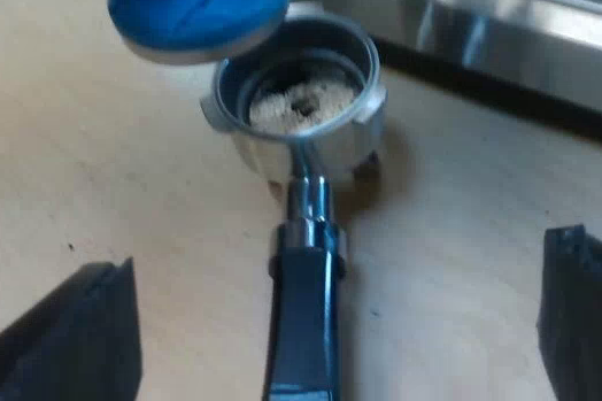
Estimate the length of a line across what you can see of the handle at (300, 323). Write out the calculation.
Physical size ≈ 2.0 cm
Edge pixels: (271, 323), (336, 324)
Apparent size = sqrt((336 - 271)^2 + (324 - 323)^2) = 65 px
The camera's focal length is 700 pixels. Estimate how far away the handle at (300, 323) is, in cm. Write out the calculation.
Depth = focal length * physical size / apparent size = 700 * 2.0 / 65 = 21.5 cm
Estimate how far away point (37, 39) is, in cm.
39.7
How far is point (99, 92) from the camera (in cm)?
35.6
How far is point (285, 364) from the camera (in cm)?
20.8
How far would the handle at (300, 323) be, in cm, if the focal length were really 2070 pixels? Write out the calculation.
Depth = focal length * physical size / apparent size = 2070 * 2.0 / 65 = 63.7 cm
